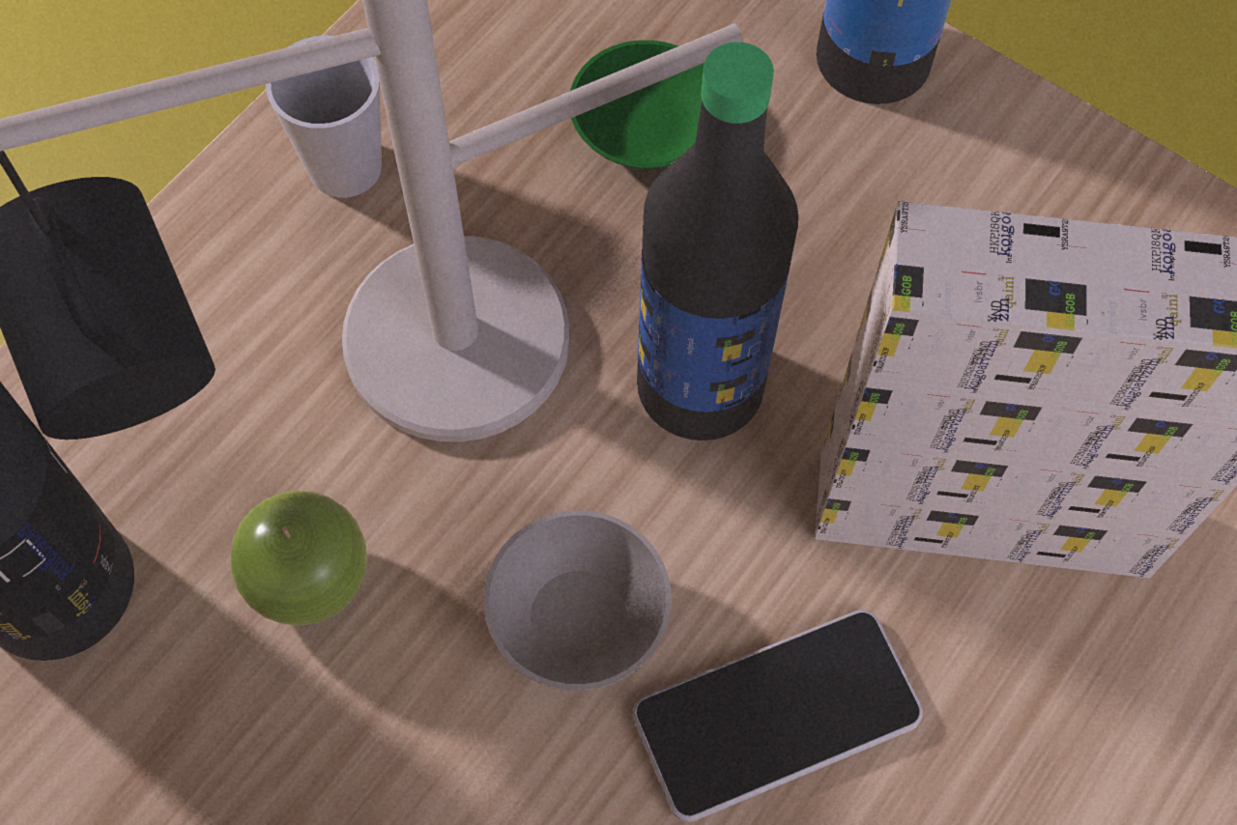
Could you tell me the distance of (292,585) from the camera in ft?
2.735

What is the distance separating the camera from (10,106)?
71.97 inches

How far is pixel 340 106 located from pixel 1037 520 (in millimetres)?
488

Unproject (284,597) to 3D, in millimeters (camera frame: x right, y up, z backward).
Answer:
(-174, -97, -836)

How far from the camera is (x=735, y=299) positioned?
78.3 centimetres

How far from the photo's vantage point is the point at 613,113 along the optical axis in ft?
3.370

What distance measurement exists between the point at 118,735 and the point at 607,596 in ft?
0.897

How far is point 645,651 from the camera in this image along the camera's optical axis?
0.854 m

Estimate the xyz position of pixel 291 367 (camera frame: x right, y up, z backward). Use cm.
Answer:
(-19.5, 2.7, -95.3)

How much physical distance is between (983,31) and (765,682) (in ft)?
4.029

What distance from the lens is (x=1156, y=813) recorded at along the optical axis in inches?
33.30

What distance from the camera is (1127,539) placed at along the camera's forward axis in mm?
854

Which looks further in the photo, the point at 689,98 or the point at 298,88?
the point at 689,98

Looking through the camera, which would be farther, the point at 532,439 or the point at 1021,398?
the point at 532,439

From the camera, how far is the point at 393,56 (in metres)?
0.691

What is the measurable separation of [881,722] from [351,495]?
32.3 cm

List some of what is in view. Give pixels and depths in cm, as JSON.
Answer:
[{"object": "bottle", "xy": [715, 259], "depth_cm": 75.7}]

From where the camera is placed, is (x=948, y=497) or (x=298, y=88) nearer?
(x=948, y=497)
